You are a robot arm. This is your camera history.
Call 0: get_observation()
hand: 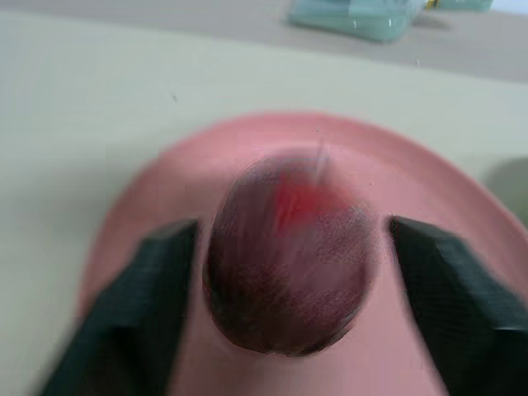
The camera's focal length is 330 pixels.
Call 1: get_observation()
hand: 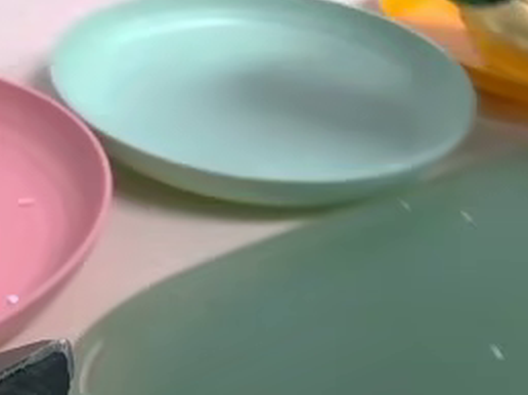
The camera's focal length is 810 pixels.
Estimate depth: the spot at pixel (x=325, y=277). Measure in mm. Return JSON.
{"result_mm": 286}
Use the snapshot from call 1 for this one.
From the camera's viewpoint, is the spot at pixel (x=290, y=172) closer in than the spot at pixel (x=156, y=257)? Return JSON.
{"result": false}
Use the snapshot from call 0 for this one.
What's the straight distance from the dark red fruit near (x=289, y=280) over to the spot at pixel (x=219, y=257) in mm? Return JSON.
{"result_mm": 21}
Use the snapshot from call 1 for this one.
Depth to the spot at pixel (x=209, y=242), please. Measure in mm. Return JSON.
{"result_mm": 299}
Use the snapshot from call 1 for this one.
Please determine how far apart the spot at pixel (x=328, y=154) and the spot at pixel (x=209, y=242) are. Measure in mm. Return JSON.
{"result_mm": 81}
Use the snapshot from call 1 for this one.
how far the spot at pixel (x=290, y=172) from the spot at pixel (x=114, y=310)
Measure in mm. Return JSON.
{"result_mm": 108}
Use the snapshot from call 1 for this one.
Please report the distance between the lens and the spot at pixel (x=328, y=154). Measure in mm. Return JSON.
{"result_mm": 355}
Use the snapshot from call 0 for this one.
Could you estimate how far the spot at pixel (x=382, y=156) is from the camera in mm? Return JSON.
{"result_mm": 192}
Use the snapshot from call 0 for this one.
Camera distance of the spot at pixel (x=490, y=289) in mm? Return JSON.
{"result_mm": 63}
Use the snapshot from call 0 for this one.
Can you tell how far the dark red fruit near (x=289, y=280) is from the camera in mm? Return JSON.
{"result_mm": 81}
